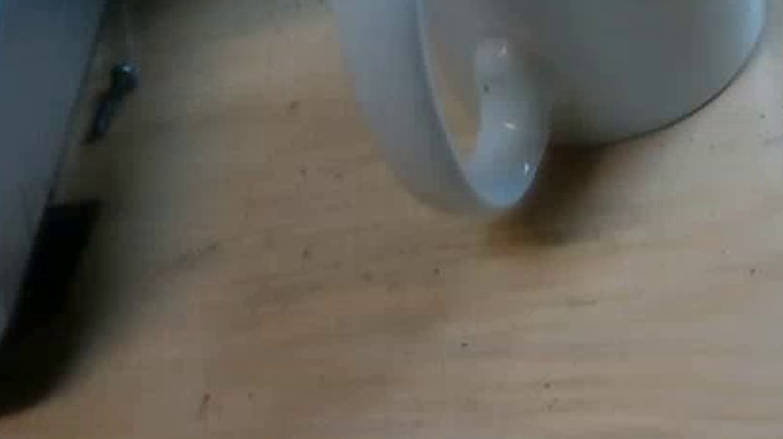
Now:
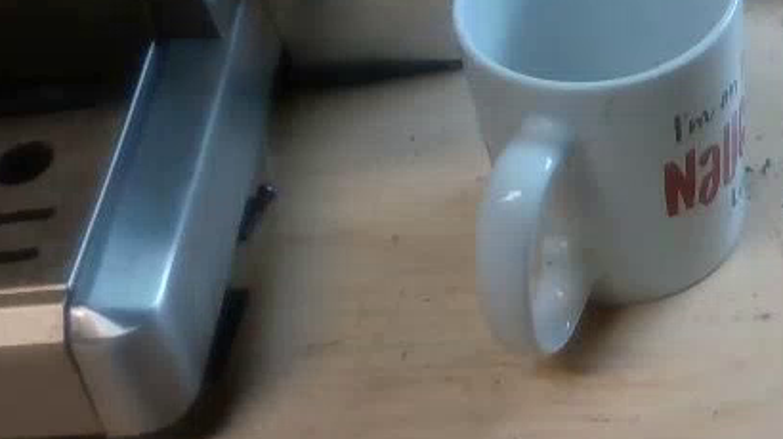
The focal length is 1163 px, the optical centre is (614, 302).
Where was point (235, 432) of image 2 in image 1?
[79, 383]
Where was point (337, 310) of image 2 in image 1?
[216, 207]
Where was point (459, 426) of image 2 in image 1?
[384, 337]
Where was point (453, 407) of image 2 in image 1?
[375, 312]
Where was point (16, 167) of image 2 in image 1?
out of view
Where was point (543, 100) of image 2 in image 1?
out of view
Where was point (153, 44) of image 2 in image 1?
out of view
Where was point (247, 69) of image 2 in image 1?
out of view
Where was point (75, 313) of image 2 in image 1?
out of view
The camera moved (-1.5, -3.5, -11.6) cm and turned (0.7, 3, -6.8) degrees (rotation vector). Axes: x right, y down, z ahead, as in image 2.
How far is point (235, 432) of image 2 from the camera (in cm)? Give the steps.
Same point in image 1: (79, 383)
Lens distortion: small
Corrected for the turn = (79, 383) rotated by (-0.7, -3, 6.8) degrees = (-4, 330)
Parallax in x = -4 − 235 = -239 px
Pixels from centre = -4 − 614 = -618 px
Depth = (focal length × move right − pixels from centre × move ahead) ÷ parallax = (1163 × (-1.5) − (-618) × (-11.6)) ÷ (-239) = (-1744.5 − 7168.8) ÷ (-239) = -8913.3 ÷ (-239) = 37.3 cm
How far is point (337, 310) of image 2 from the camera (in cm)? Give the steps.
Same point in image 1: (216, 207)
Lens distortion: small
Corrected for the turn = (216, 207) rotated by (-0.7, -3, 6.8) degrees = (161, 169)
Parallax in x = 161 − 337 = -176 px
Pixels from centre = 161 − 614 = -453 px
Depth = (focal length × move right − pixels from centre × move ahead) ÷ parallax = (1163 × (-1.5) − (-453) × (-11.6)) ÷ (-176) = (-1744.5 − 5254.8) ÷ (-176) = -6999.3 ÷ (-176) = 39.8 cm
